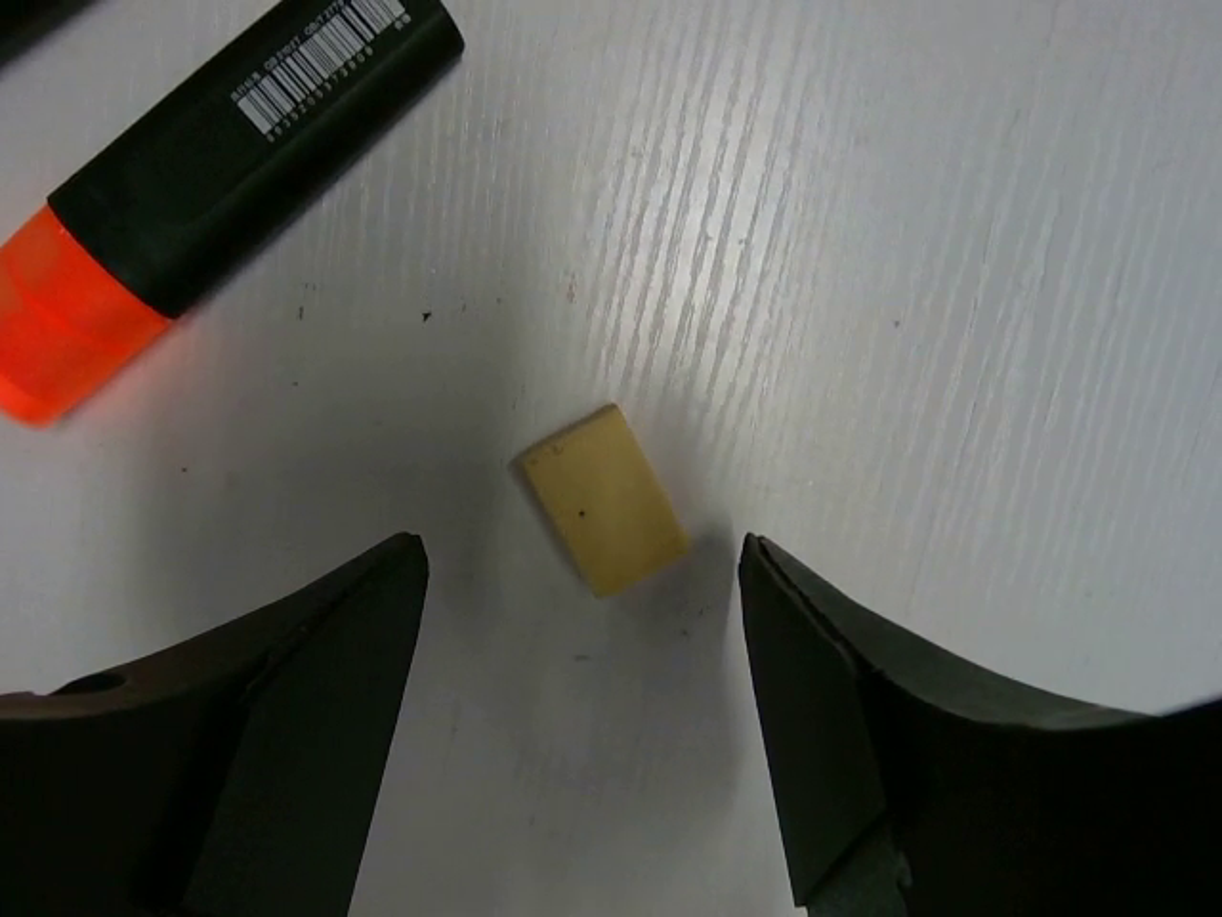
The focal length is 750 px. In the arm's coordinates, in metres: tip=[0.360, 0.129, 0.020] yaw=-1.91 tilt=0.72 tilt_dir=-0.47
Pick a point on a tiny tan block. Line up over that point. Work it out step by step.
Tiny tan block: pixel (596, 497)
Going straight down, the gripper lands at: (580, 553)
Gap right in the picture ≈ 0.003 m
Gap up in the picture ≈ 0.012 m
Picture right, in the arm's axes = (cos(yaw), sin(yaw)) = (cos(-1.91), sin(-1.91)) = (-0.333, -0.943)
Picture up, in the arm's axes = (-sin(yaw), cos(yaw)) = (0.943, -0.333)
Move = gap right × picture right + gap up × picture up = 0.003 × (-0.333, -0.943) + 0.012 × (0.943, -0.333) = (0.010, -0.007) m
Goal = tip + move = (0.360, 0.129) + (0.010, -0.007) = (0.370, 0.122) m
Length of the move = √(0.010² + (-0.007)²) = 0.012 m
Lined up to begin with (within 0.02 m)? 0.012 < 0.02, so yes
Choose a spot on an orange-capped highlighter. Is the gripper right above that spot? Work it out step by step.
Orange-capped highlighter: pixel (212, 201)
Going straight down, the gripper lands at: (580, 553)
Gap right in the picture ≈ -0.063 m
Gap up in the picture ≈ 0.065 m
Picture right, in the arm's axes = (cos(yaw), sin(yaw)) = (cos(-1.91), sin(-1.91)) = (-0.333, -0.943)
Picture up, in the arm's axes = (-sin(yaw), cos(yaw)) = (0.943, -0.333)
Move = gap right × picture right + gap up × picture up = -0.063 × (-0.333, -0.943) + 0.065 × (0.943, -0.333) = (0.082, 0.038) m
Goal = tip + move = (0.360, 0.129) + (0.082, 0.038) = (0.442, 0.167) m
Length of the move = √(0.082² + 0.038²) = 0.090 m
Lined up (within 0.02 m)? 0.090 ≥ 0.02, so no
